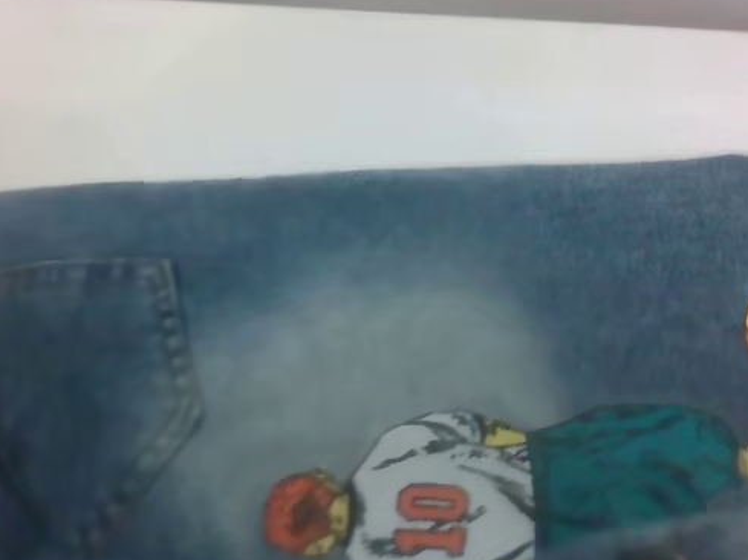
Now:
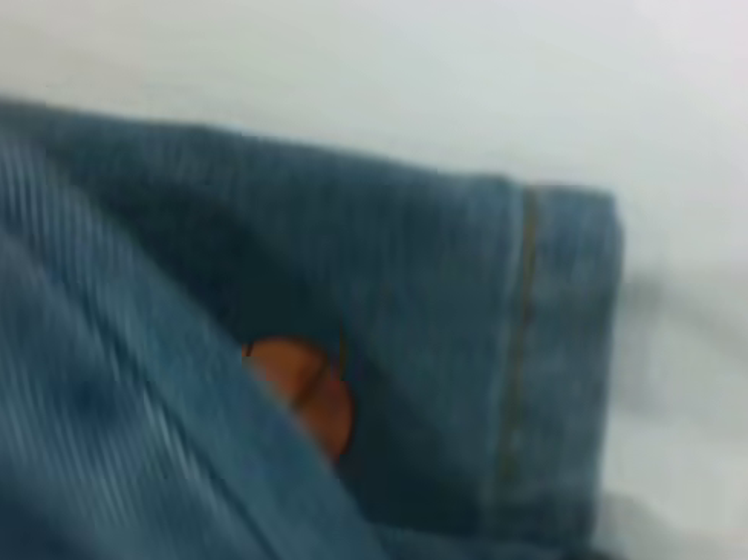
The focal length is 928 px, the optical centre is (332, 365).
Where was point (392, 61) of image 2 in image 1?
out of view
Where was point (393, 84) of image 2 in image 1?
out of view
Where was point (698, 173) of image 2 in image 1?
out of view
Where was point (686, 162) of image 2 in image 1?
out of view
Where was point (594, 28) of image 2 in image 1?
out of view
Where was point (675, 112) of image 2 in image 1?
out of view
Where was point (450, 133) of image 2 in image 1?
out of view
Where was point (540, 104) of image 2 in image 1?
out of view
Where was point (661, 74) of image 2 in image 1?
out of view
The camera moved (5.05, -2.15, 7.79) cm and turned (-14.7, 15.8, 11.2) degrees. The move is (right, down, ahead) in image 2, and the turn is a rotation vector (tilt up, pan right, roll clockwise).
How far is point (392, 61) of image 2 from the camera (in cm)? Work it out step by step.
Same point in image 1: out of view, so can't triangulate
Depth ≈ 18.4 cm
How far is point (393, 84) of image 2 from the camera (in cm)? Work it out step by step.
Same point in image 1: out of view, so can't triangulate
Depth ≈ 18.3 cm
